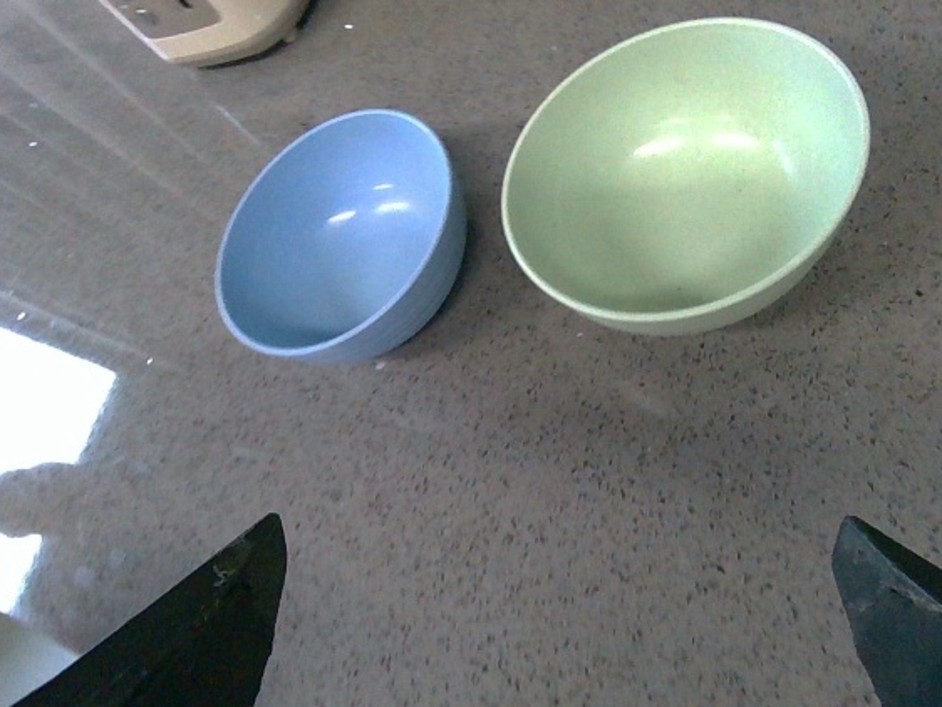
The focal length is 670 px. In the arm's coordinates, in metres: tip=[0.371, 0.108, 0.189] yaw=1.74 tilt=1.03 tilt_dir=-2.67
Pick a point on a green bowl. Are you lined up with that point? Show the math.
Green bowl: at (681, 181)
Spot straight below the gripper: (713, 626)
Error right in the picture ≈ 0.011 m (measured in the arm's xy plane; from this camera angle, the point appears left of the landing spot)
Error up in the picture ≈ 0.179 m
Picture right, in the arm's axes = (cos(yaw), sin(yaw)) = (cos(1.74), sin(1.74)) = (-0.168, 0.986)
Picture up, in the arm's axes = (-sin(yaw), cos(yaw)) = (-0.986, -0.168)
Move = error right × picture right + error up × picture up = 0.011 × (-0.168, 0.986) + 0.179 × (-0.986, -0.168) = (-0.178, -0.019) m
Target = tip + move = (0.371, 0.108) + (-0.178, -0.019) = (0.193, 0.089) m
Length of the move = √((-0.178)² + (-0.019)²) = 0.179 m
Lined up (within 0.02 m)? 0.179 ≥ 0.02, so no
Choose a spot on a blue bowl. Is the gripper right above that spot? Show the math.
Blue bowl: at (342, 248)
Spot straight below the gripper: (713, 626)
Error right in the picture ≈ -0.164 m
Error up in the picture ≈ 0.192 m
Picture right, in the arm's axes = (cos(yaw), sin(yaw)) = (cos(1.74), sin(1.74)) = (-0.168, 0.986)
Picture up, in the arm's axes = (-sin(yaw), cos(yaw)) = (-0.986, -0.168)
Move = error right × picture right + error up × picture up = -0.164 × (-0.168, 0.986) + 0.192 × (-0.986, -0.168) = (-0.162, -0.194) m
Target = tip + move = (0.371, 0.108) + (-0.162, -0.194) = (0.209, -0.086) m
Length of the move = √((-0.162)² + (-0.194)²) = 0.253 m
Lined up (within 0.02 m)? 0.253 ≥ 0.02, so no
